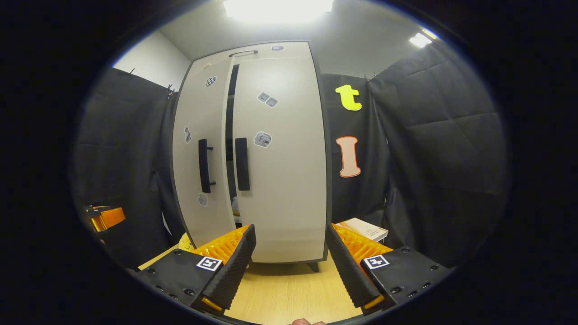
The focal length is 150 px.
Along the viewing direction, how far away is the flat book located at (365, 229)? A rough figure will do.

Approximately 56 cm.

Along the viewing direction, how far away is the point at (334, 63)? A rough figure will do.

Approximately 101 cm.

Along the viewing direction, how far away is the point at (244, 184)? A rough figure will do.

Approximately 34 cm.

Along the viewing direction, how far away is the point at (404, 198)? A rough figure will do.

Approximately 69 cm.

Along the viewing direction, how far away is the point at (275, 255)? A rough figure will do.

Approximately 37 cm.

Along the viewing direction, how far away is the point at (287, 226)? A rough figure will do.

Approximately 36 cm.

